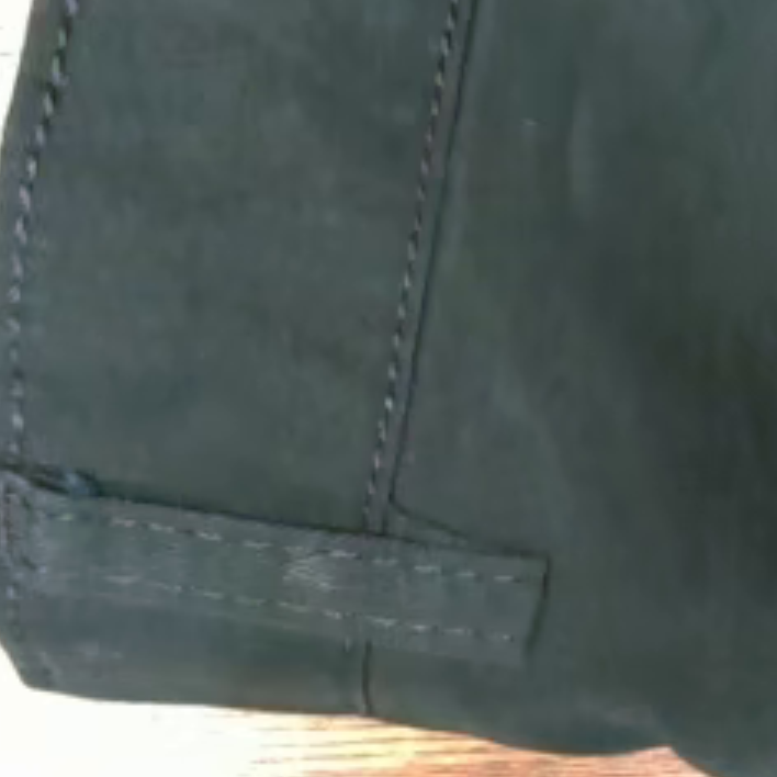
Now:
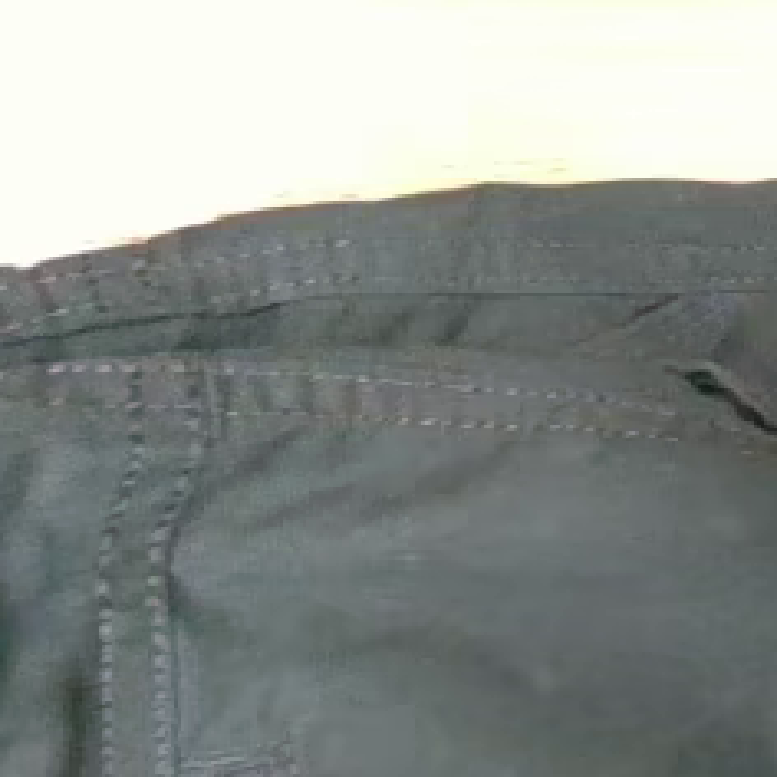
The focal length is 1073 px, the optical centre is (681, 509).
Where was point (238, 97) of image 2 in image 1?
out of view
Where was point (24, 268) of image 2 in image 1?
out of view
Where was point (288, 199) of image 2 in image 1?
out of view
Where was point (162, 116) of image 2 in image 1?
out of view
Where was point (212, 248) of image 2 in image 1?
out of view
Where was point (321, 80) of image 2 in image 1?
out of view
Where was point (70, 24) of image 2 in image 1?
out of view
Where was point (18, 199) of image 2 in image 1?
out of view
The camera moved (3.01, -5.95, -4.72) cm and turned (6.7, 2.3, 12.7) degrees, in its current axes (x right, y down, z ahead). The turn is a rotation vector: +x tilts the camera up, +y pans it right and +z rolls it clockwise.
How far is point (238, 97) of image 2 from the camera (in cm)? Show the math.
In image 1: out of view, so can't triangulate
Depth ≈ 18.3 cm
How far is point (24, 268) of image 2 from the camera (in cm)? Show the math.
In image 1: out of view, so can't triangulate
Depth ≈ 17.3 cm
